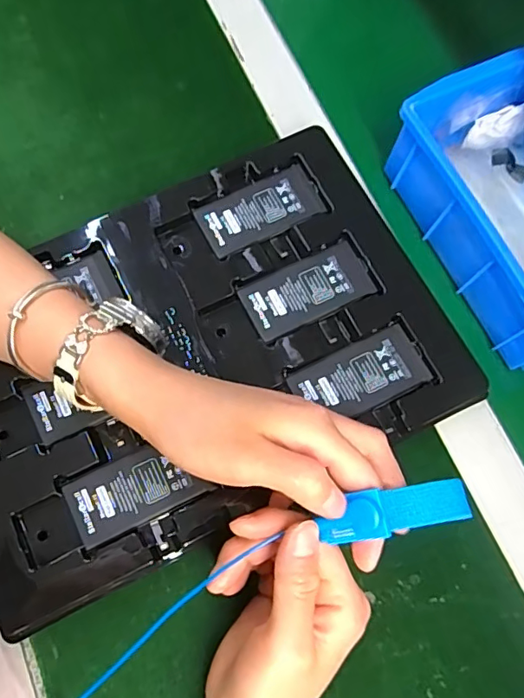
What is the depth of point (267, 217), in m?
0.365
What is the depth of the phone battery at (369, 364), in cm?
33.4
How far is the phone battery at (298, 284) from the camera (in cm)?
35.1
